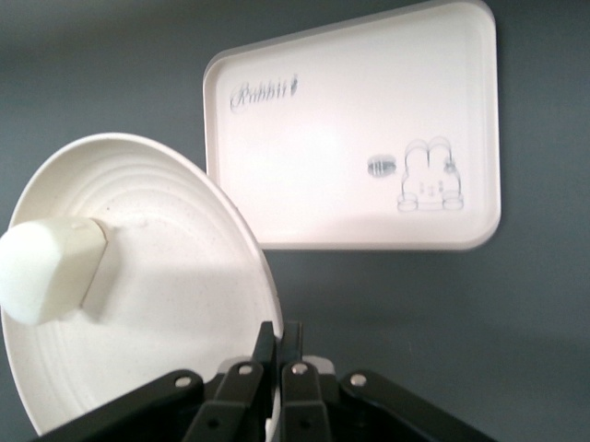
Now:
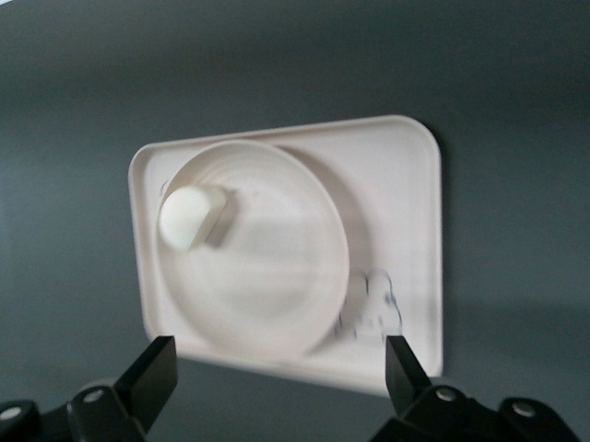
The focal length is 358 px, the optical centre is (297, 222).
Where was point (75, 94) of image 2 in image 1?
[150, 24]
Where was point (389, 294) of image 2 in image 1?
[449, 163]
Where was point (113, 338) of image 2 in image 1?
hidden
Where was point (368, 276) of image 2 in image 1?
[429, 150]
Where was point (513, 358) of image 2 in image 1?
[566, 209]
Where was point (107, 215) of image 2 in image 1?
[173, 131]
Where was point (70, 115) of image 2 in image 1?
[144, 43]
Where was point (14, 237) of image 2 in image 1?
hidden
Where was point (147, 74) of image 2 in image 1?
out of view
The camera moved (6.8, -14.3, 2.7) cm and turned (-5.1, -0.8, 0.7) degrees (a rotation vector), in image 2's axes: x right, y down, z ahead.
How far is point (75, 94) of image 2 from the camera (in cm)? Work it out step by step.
Match in image 1: (150, 24)
Lens distortion: small
Corrected for the turn = (150, 24) rotated by (5.1, 0.8, -0.7) degrees = (145, -17)
Disparity in y = -17 - 94 = -111 px
Pixels from centre = -17 - 222 = -239 px
Depth = (focal length × move down - pixels from centre × move ahead) / disparity = (358 × (-14.3) - (-239) × 2.7) / (-111) = (-5119.4 - (-645.3)) / (-111) = -4474.1 / (-111) = 40.3 cm
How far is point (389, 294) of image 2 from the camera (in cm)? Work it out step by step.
Match in image 1: (449, 163)
Lens distortion: small
Corrected for the turn = (449, 163) rotated by (5.1, 0.8, -0.7) degrees = (457, 127)
Disparity in y = 127 - 294 = -167 px
Pixels from centre = 127 - 222 = -95 px
Depth = (focal length × move down - pixels from centre × move ahead) / disparity = (358 × (-14.3) - (-95) × 2.7) / (-167) = (-5119.4 - (-256.5)) / (-167) = -4862.9 / (-167) = 29.1 cm
